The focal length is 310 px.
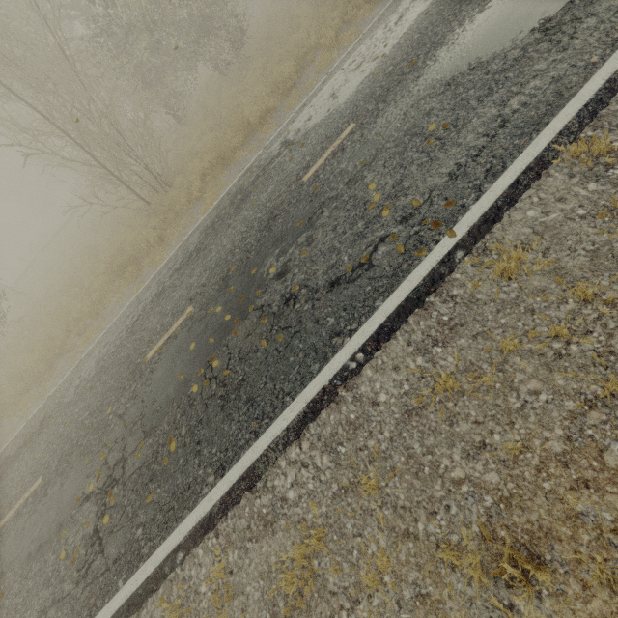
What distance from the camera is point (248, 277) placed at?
18.8 feet

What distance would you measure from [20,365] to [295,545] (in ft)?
55.9

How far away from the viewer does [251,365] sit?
15.0 ft

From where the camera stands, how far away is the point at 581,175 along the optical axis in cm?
326

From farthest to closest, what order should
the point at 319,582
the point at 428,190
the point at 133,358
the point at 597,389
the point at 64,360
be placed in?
the point at 64,360, the point at 133,358, the point at 428,190, the point at 319,582, the point at 597,389

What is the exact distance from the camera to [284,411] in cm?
387

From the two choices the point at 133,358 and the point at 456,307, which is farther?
the point at 133,358

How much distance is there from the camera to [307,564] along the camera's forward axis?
295cm

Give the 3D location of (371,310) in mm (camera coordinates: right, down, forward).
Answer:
(773, 18, 3836)

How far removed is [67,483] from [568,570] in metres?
7.65

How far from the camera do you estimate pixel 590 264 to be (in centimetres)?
284

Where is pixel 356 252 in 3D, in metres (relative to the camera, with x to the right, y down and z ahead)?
(0.68, -0.81, 4.42)

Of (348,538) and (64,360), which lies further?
(64,360)

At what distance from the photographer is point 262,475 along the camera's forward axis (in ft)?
12.3

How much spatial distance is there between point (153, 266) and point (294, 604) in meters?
9.76

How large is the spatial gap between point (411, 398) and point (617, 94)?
4.09m

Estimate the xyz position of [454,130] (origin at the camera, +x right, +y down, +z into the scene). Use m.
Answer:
(2.09, -2.57, 4.45)

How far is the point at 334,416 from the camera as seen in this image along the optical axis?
3566 millimetres

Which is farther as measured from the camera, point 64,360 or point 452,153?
point 64,360

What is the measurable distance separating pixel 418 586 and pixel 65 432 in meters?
8.07

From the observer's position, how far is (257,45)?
1734 centimetres

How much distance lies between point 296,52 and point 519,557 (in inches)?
588

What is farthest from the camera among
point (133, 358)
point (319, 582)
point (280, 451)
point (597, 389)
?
point (133, 358)
